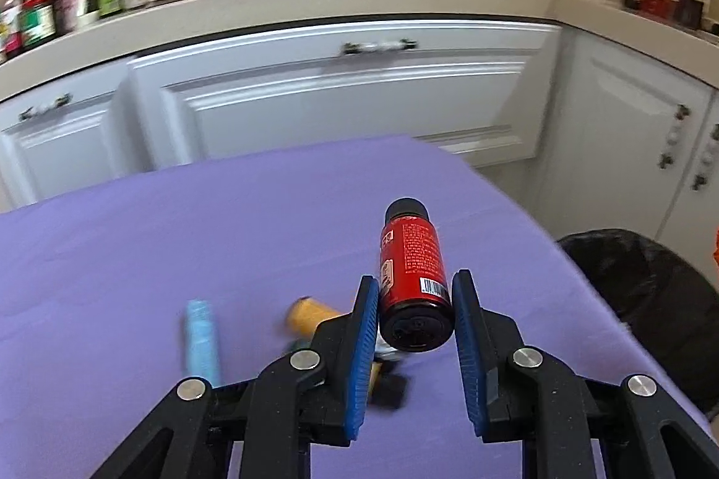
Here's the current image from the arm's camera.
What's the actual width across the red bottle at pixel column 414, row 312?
I'd estimate 0.021 m.
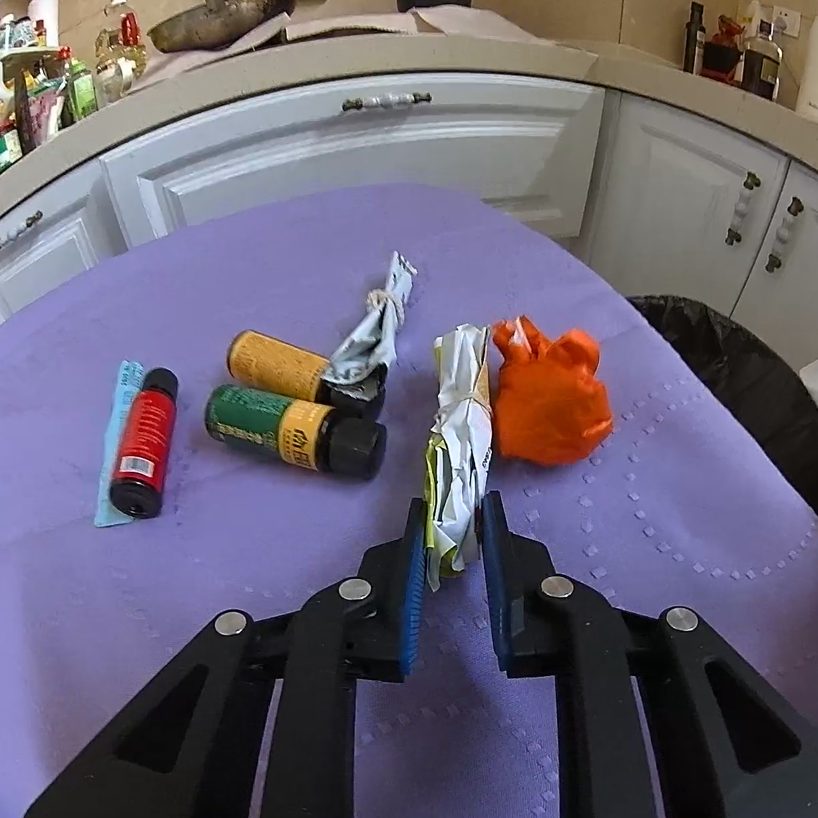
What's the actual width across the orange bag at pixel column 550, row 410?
I'd estimate 0.036 m.
